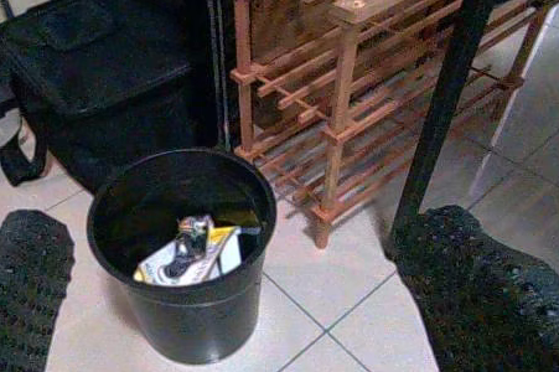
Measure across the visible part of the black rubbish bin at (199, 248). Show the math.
Actual size ≈ 31.3 cm
Edges: (144, 160), (251, 331)
Size in pixels = sqrt((251 - 144)^2 + (331 - 160)^2) = 202 px
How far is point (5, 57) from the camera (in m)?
1.067
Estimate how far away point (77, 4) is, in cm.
114.4
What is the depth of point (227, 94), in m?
0.908
